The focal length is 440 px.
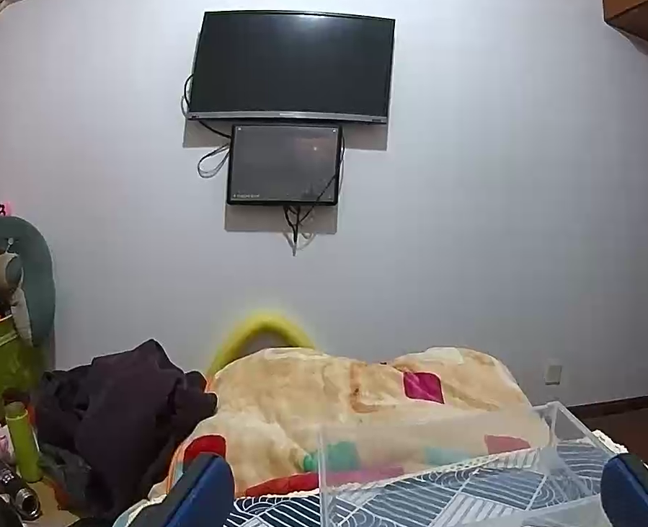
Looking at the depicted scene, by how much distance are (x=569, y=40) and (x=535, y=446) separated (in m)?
1.989

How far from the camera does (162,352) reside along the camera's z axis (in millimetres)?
914

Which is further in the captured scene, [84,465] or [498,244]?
[498,244]

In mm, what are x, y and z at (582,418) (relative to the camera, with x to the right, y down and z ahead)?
(1275, 756, 1835)

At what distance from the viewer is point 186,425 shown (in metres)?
0.751

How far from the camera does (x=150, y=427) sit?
2.245 feet

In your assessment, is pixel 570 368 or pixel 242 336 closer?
pixel 242 336

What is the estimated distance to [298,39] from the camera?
1.512 metres

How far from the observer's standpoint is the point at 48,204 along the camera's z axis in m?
1.543

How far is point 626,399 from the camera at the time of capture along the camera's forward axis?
1.873 m

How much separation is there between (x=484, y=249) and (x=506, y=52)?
2.892 ft

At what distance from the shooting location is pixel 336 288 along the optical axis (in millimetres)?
1684

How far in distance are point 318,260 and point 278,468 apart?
105.4 cm

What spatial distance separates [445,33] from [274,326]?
1.361 m

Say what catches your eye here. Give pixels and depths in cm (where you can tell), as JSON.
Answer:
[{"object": "empty clear plastic box", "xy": [455, 493]}, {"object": "beige blanket", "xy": [361, 399], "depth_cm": 82.7}]

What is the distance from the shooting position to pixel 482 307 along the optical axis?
174.3 centimetres

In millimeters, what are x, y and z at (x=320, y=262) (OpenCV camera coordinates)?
(-14, -6, 1669)
